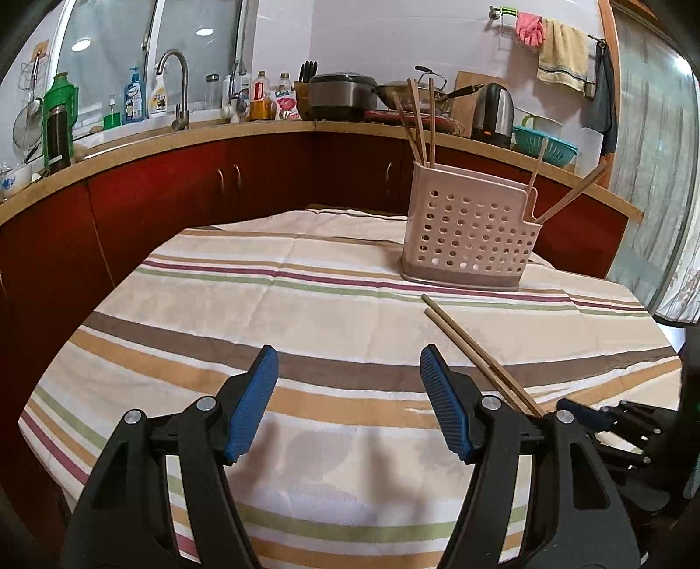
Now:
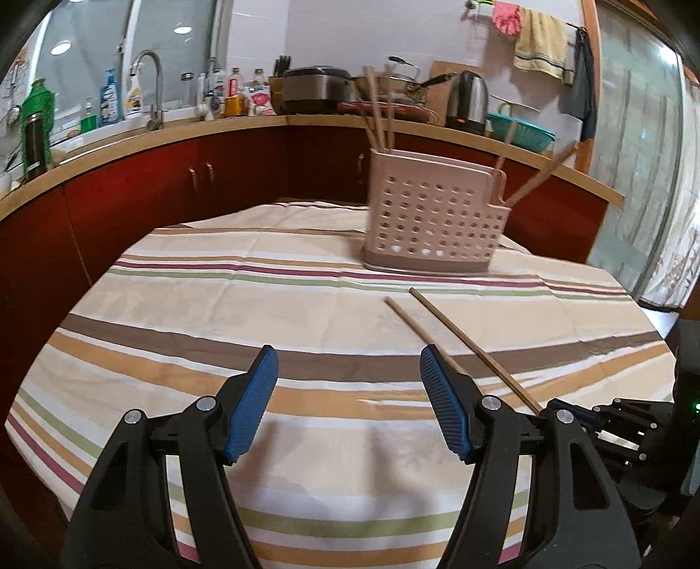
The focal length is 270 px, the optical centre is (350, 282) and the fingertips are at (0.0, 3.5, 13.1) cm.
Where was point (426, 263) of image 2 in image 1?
[463, 276]
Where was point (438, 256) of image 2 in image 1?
[474, 269]
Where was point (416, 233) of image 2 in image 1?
[455, 247]
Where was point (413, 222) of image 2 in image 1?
[453, 236]
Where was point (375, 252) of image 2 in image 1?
[414, 264]
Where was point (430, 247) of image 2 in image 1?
[467, 260]
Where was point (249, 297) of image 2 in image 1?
[289, 305]
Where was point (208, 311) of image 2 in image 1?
[247, 317]
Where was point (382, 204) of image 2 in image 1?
[425, 217]
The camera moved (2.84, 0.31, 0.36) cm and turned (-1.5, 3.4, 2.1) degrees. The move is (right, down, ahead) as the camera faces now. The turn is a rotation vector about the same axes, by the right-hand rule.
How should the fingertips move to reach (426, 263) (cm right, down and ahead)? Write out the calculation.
Same point in image 1: (463, 276)
Lens distortion: too large to triangulate
Depth ≈ 33.9 cm
Right of the camera ≈ 9.8 cm
Down from the camera ≈ -2.4 cm
From the fingertips = (right, down, depth) − fingertips = (9.8, -2.4, 33.9) − (0.0, 3.5, 13.1) = (9.8, -5.9, 20.8) cm
Is that point where the fingertips would close? no
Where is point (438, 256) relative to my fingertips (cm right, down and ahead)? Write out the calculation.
Same point in image 1: (474, 269)
Lens distortion: too large to triangulate
Depth ≈ 33.1 cm
Right of the camera ≈ 11.2 cm
Down from the camera ≈ -3.3 cm
From the fingertips = (right, down, depth) − fingertips = (11.2, -3.3, 33.1) − (0.0, 3.5, 13.1) = (11.2, -6.8, 20.0) cm
Is that point where the fingertips would close? no
